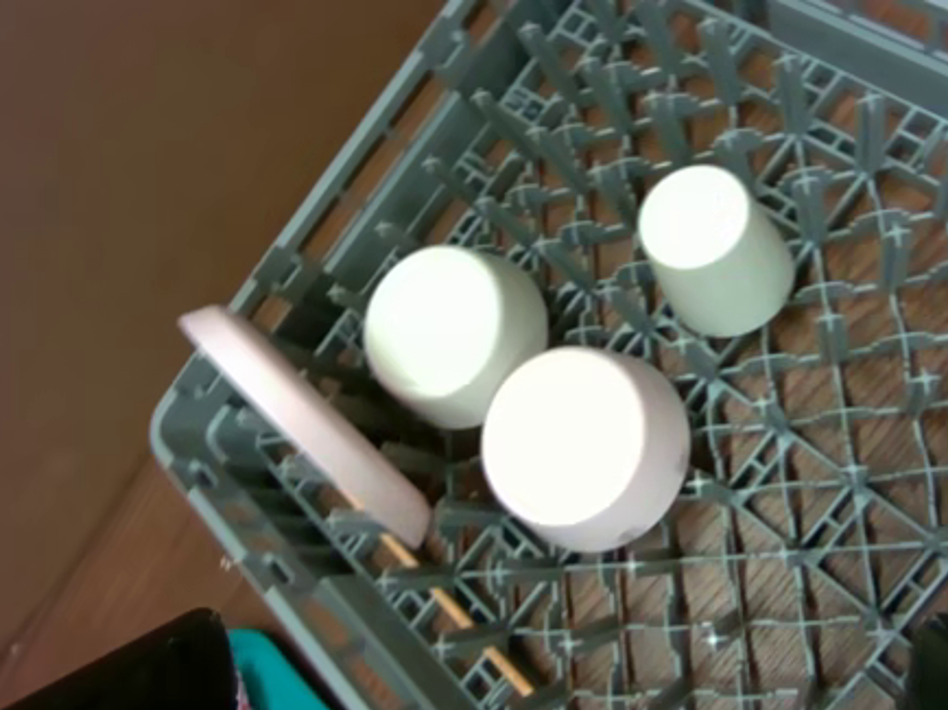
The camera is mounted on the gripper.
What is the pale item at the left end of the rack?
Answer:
A plate standing on edge
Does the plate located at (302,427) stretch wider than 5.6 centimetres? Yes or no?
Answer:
No
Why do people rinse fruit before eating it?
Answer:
Rinsing helps remove dirt, germs and residue from the skin.
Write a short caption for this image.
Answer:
White dishes sit in a grey plastic rack.
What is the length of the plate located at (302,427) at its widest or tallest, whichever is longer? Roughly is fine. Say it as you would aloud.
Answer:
Sixteen centimetres
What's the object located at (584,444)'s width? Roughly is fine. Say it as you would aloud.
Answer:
Eleven centimetres
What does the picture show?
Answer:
A grey plastic rack on a wooden surface holds three upside-down white cup-like items, a pale flat dish standing on edge and a thin wooden stick.
